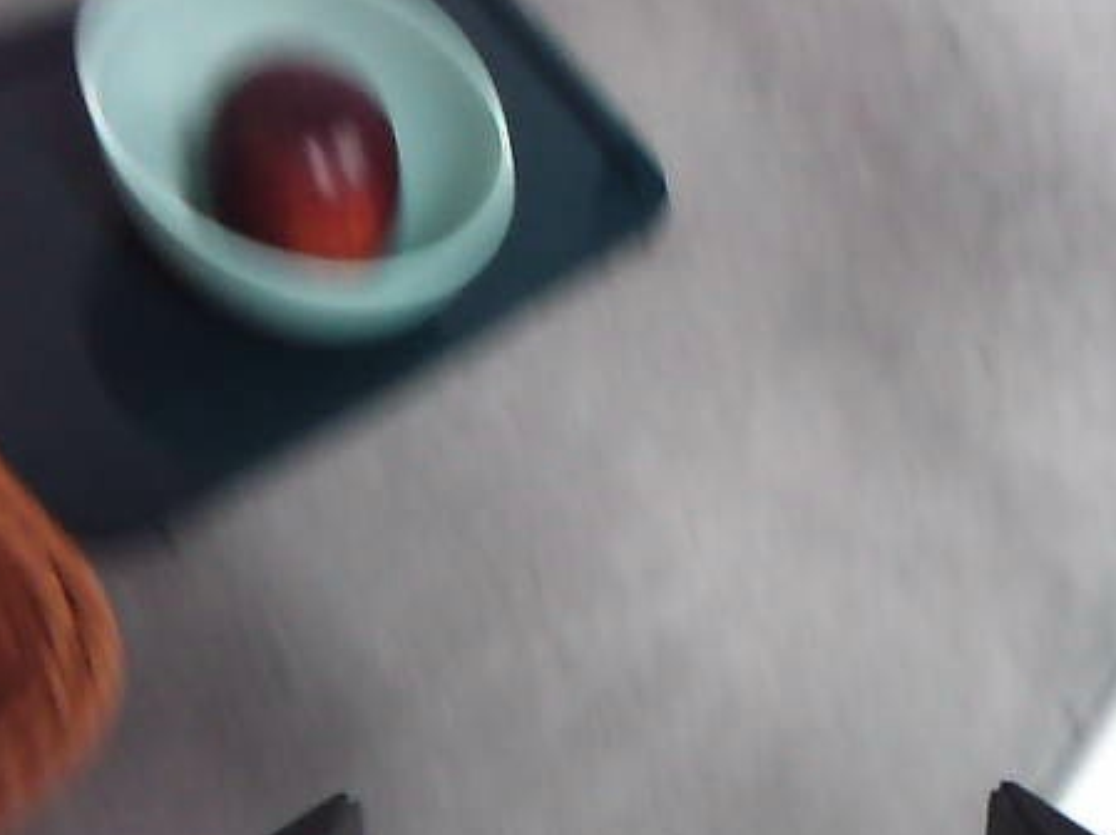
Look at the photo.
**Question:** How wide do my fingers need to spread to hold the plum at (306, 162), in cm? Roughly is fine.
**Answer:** around 6 cm

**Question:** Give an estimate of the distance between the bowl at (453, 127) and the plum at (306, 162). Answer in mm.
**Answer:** around 66 mm

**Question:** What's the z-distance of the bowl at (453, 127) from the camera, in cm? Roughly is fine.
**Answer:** around 39 cm

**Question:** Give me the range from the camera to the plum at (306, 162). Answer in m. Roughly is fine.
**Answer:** around 0.34 m

